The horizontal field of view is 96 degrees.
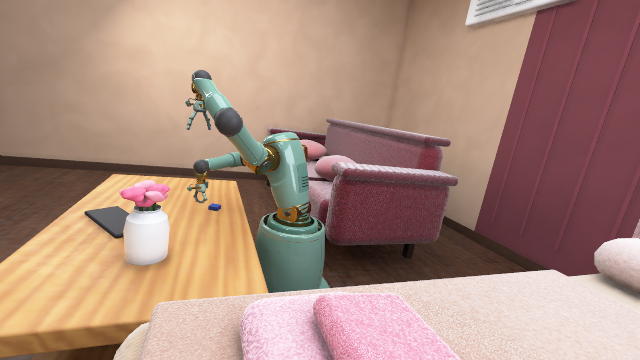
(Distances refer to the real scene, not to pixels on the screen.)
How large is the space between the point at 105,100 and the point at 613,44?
453.0 centimetres

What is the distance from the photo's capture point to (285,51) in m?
3.690

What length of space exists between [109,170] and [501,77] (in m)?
4.269

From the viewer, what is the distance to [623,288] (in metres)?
0.987

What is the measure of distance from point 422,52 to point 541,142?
2.032 m

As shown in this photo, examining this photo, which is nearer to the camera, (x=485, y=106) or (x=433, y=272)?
(x=433, y=272)

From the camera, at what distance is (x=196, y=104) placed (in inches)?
40.94

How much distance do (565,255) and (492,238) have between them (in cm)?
59.8

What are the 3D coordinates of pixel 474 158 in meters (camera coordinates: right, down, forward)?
(1.581, -0.220, 2.973)

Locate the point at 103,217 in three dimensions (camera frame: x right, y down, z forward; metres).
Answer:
(-0.822, 0.142, 1.104)

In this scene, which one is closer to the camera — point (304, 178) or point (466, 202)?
point (304, 178)

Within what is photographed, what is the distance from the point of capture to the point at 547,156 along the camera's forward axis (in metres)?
2.328

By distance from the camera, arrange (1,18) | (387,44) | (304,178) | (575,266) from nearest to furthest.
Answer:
(304,178) < (575,266) < (1,18) < (387,44)

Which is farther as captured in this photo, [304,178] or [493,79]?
[493,79]

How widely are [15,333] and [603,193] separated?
293.1cm

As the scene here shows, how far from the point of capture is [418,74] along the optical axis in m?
3.861

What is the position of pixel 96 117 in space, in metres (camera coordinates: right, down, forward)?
(-2.465, -0.689, 3.204)

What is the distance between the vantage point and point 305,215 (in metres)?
1.309

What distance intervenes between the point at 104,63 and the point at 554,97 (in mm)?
4286

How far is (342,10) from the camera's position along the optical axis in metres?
3.797

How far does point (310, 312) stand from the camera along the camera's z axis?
50.4 centimetres

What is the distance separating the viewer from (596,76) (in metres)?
2.069

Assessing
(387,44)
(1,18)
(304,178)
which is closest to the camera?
(304,178)
